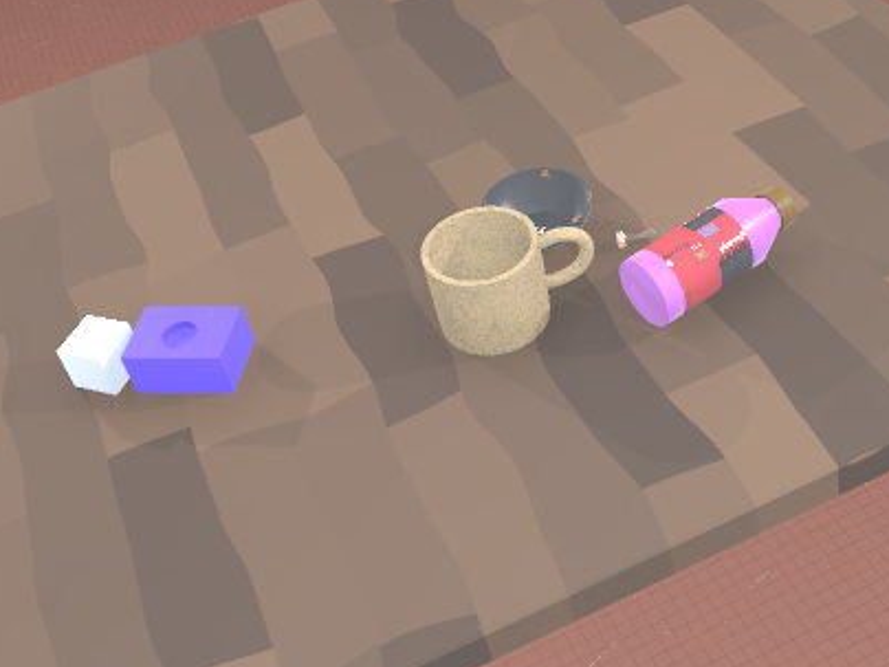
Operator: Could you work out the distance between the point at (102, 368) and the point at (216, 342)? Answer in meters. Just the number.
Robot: 0.085
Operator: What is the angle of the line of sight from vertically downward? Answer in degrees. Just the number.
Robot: 46
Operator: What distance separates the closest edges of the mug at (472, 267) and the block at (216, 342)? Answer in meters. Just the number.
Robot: 0.137
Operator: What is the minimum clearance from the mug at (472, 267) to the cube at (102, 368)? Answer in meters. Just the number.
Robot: 0.219
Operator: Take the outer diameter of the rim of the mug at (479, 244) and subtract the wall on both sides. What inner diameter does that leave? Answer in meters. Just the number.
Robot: 0.072
